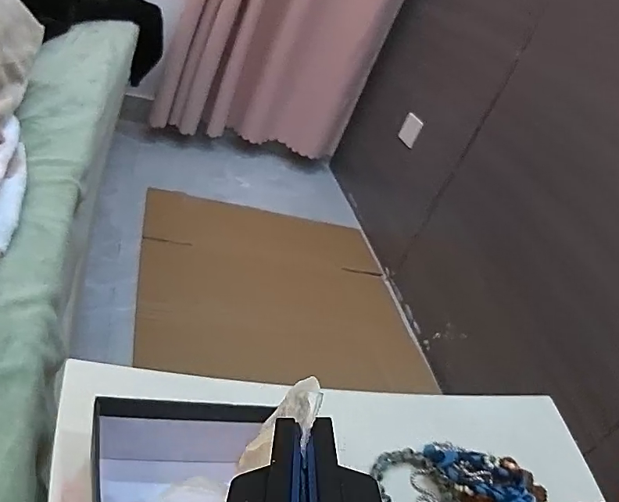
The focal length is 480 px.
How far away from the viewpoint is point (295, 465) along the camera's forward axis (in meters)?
0.10

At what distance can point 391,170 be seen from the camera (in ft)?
4.80

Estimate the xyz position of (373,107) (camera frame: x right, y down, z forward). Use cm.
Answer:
(22.4, -50.6, 162.5)

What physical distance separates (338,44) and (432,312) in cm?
93.3

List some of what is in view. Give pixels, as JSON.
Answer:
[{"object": "sheer cream pouch", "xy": [297, 399]}]

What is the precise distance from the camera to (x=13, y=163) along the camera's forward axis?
0.41 meters

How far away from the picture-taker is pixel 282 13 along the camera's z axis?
1.42 metres

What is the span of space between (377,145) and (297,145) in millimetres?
320

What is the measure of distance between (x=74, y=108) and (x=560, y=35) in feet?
3.19

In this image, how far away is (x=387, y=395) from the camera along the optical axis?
0.36 meters

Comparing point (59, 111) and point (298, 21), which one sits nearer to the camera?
point (59, 111)

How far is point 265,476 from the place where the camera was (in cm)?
9.3

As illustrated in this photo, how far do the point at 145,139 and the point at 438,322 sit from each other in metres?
1.10

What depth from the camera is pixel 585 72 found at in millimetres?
827

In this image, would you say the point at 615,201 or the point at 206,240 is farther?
the point at 206,240

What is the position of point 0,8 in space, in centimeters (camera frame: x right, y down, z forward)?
(-37.3, -31.4, 44.9)

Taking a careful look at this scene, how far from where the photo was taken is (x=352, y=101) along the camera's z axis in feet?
5.48

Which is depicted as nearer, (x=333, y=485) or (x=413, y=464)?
(x=333, y=485)
